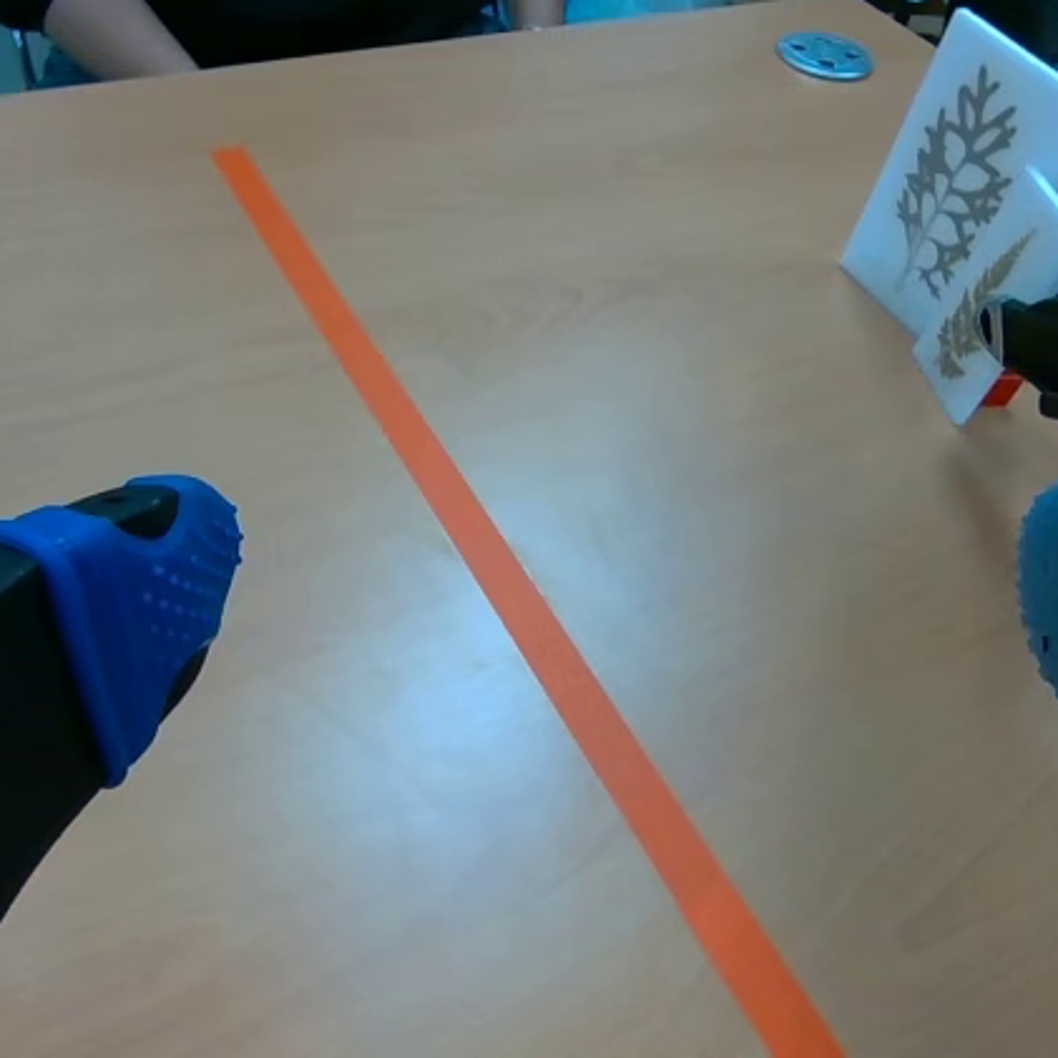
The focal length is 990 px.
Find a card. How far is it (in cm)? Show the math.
Pixel: (991, 114)
Edge pixels: (873, 293), (1037, 58)
Apparent size = √((1037 − 873)² + (293 − 58)²) = 287 px
Real size ≈ 14.4 cm
Distance = focal length × real size ÷ apparent size = 990 × 14.4 ÷ 287 = 49.7 cm
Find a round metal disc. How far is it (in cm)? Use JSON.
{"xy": [825, 54], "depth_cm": 73.2}
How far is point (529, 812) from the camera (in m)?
0.327
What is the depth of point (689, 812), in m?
0.334
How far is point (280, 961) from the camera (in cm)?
28.8
